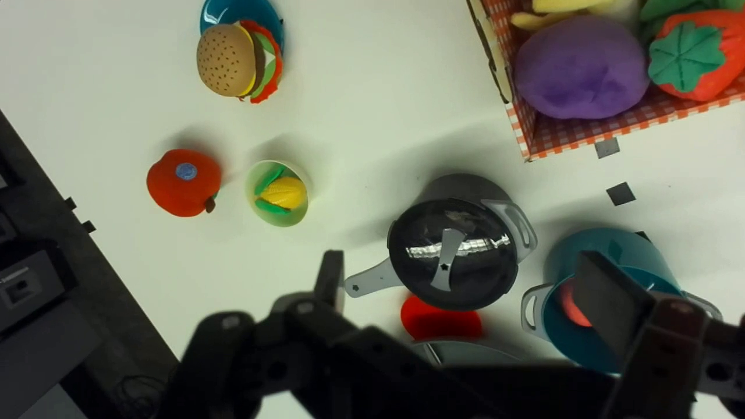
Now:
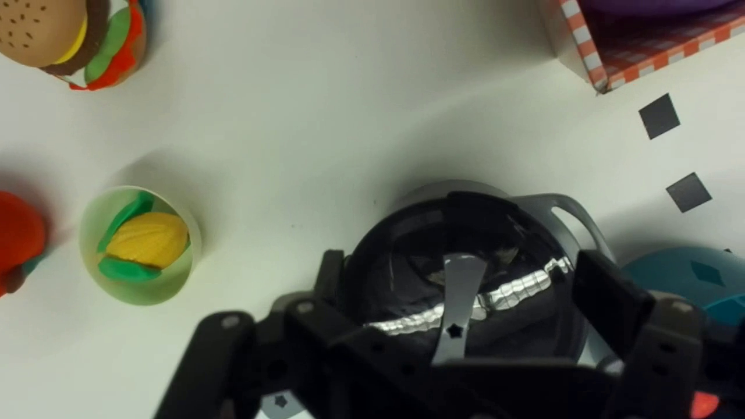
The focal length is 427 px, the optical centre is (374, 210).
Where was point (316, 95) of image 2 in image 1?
[384, 110]
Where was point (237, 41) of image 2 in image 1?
[336, 72]
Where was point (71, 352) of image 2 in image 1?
[234, 243]
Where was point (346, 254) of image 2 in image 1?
[397, 207]
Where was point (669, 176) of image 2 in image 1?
[609, 182]
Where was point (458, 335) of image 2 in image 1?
[446, 269]
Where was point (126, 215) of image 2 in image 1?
[273, 178]
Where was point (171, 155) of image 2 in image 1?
[295, 137]
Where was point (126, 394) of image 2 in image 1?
[265, 270]
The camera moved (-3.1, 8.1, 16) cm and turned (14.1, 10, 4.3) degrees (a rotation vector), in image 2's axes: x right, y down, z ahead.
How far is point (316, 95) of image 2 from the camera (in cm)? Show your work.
In image 1: (384, 110)
Lens distortion: small
Without the rotation = (384, 110) rotated by (-14.1, -10, -4.3) degrees = (306, 219)
Shift in y = 219 - 95 = 124 px
Pixels from centre = 219 - 210 = 9 px
Depth = (focal length * move down - pixels from centre * move ahead) / shift = (427 * 8.1 - 9 * 16) / 124 = (3458.7 - 144) / 124 = 3314.7 / 124 = 26.7 cm
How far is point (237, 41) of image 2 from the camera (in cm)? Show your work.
In image 1: (336, 72)
Lens distortion: small
Without the rotation = (336, 72) rotated by (-14.1, -10, -4.3) degrees = (256, 185)
Shift in y = 185 - 41 = 144 px
Pixels from centre = 185 - 210 = -25 px
Depth = (focal length * move down - pixels from centre * move ahead) / shift = (427 * 8.1 - (-25) * 16) / 144 = (3458.7 - (-400)) / 144 = 3858.7 / 144 = 26.8 cm
